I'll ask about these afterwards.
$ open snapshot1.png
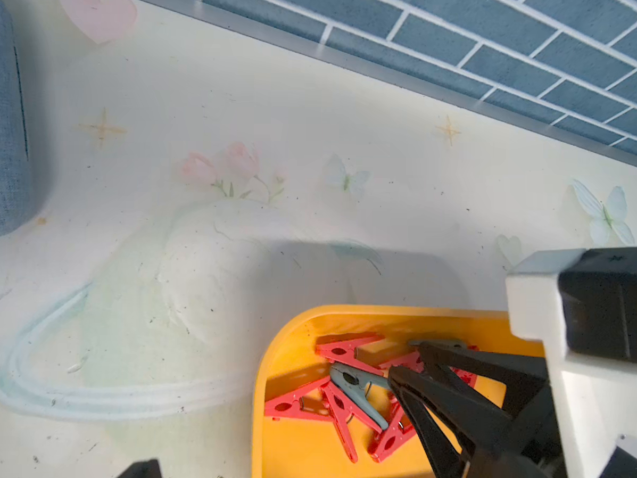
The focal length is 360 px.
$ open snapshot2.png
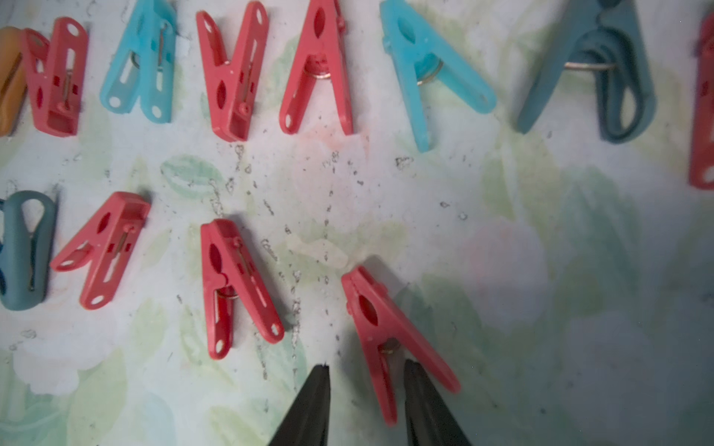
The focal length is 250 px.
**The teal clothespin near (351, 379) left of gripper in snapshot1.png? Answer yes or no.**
no

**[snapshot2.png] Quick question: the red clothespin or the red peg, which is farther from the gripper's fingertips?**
the red clothespin

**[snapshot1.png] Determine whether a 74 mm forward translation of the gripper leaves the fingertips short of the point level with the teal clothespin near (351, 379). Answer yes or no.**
yes

